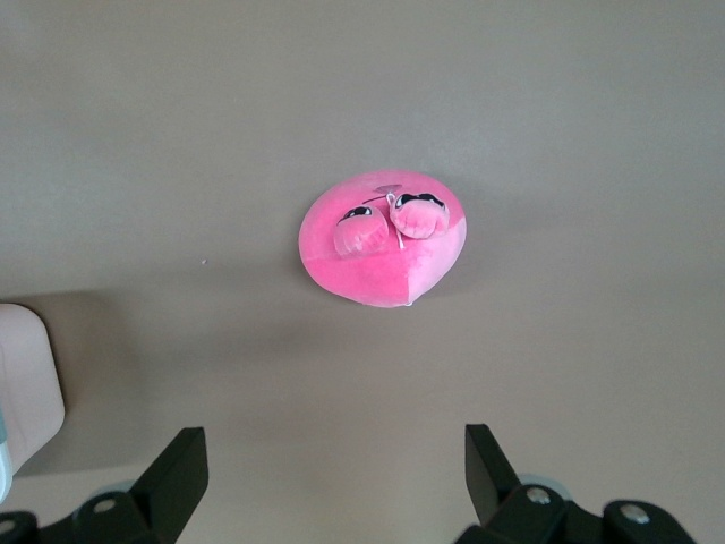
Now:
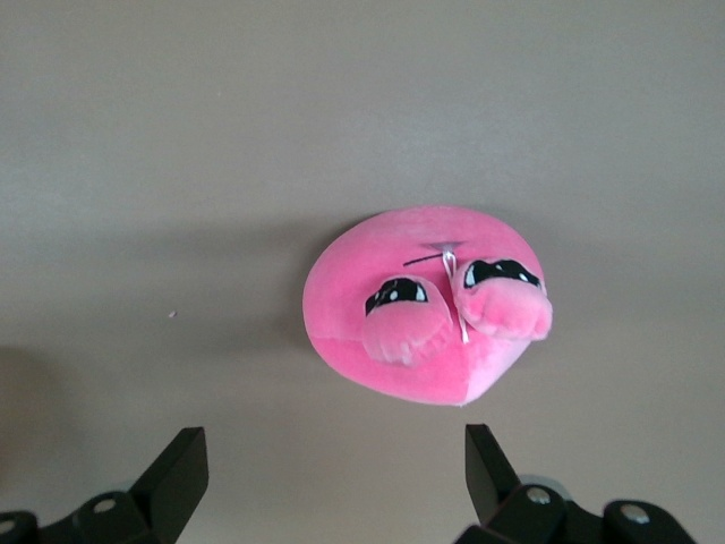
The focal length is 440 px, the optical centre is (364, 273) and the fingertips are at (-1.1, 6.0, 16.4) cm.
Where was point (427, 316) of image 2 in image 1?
[370, 221]
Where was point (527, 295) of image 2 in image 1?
[430, 207]
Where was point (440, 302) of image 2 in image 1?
[380, 216]
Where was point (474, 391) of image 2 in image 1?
[413, 286]
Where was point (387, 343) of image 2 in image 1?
[347, 238]
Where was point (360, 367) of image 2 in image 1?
[337, 275]
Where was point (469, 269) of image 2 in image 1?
[399, 198]
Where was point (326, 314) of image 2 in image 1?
[314, 241]
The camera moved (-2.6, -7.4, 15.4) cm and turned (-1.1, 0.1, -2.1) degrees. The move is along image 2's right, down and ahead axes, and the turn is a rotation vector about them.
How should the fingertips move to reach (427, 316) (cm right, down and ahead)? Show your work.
Match in image 1: (370, 221)
Lens distortion: small
Without the rotation = (370, 221) rotated by (1.1, -0.1, 2.1) degrees = (371, 213)
Shift in y = 213 − 316 = -103 px
Pixels from centre = 213 − 273 = -60 px
Depth = (focal length × move down − pixels from centre × move ahead) ÷ shift = (440 × (-7.4) − (-60) × 15.4) ÷ (-103) = (-3256 − (-924)) ÷ (-103) = -2332 ÷ (-103) = 22.6 cm
Right of the camera = (x − centre x) × depth ÷ focal length = (427 − 364) × 22.6 ÷ 440 = 3.2 cm
Down from the camera = (y − centre y) × depth ÷ focal length = (316 − 273) × 22.6 ÷ 440 = 2.2 cm
Offset = (right, down, depth) − fingertips = (3.2, 2.2, 22.6) − (-1.1, 6.0, 16.4) = (4.3, -3.8, 6.2) cm
Would closing now pinch that exact spot? no
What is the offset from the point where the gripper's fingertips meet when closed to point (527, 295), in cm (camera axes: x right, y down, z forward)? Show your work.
Match in image 1: (430, 207)
Lens distortion: small
Without the rotation = (430, 207) rotated by (1.1, -0.1, 2.1) degrees = (432, 201)
Shift in x = 432 − 527 = -95 px
Pixels from centre = 432 − 364 = 68 px
Depth = (focal length × move right − pixels from centre × move ahead) ÷ shift = (440 × (-2.6) − 68 × 15.4) ÷ (-95) = (-1144 − 1047.2) ÷ (-95) = -2191.2 ÷ (-95) = 23.1 cm
Right of the camera = (x − centre x) × depth ÷ focal length = (527 − 364) × 23.1 ÷ 440 = 8.6 cm
Down from the camera = (y − centre y) × depth ÷ focal length = (295 − 273) × 23.1 ÷ 440 = 1.2 cm
Offset = (right, down, depth) − fingertips = (8.6, 1.2, 23.1) − (-1.1, 6.0, 16.4) = (9.7, -4.8, 6.7) cm
Would closing now pinch that exact spot? no
